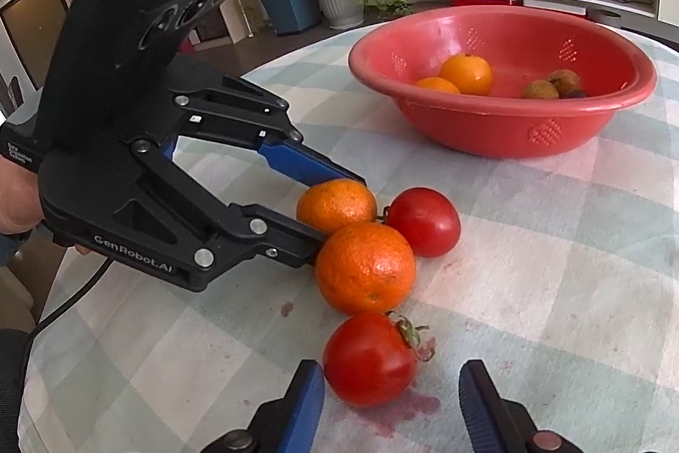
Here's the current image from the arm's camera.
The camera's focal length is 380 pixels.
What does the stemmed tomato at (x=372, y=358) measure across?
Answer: 1.2 in
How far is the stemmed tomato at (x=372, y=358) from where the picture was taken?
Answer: 4.7 in
